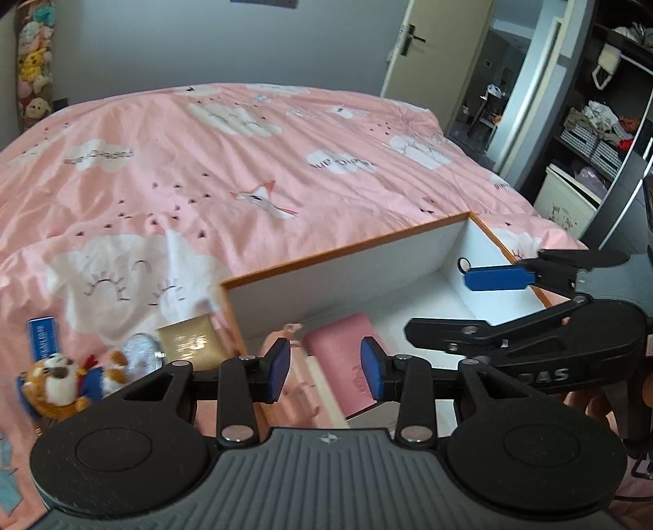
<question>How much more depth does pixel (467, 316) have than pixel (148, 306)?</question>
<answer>From the camera, pixel (467, 316) is more distant than pixel (148, 306) by 69 mm.</answer>
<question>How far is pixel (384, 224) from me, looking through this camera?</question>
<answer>Measured from the camera, pixel (384, 224) is 448 mm away.</answer>
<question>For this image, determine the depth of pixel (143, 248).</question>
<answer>The scene depth at pixel (143, 248) is 332 mm.</answer>
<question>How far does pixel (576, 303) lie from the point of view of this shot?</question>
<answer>The distance from the camera to pixel (576, 303) is 114 mm.</answer>
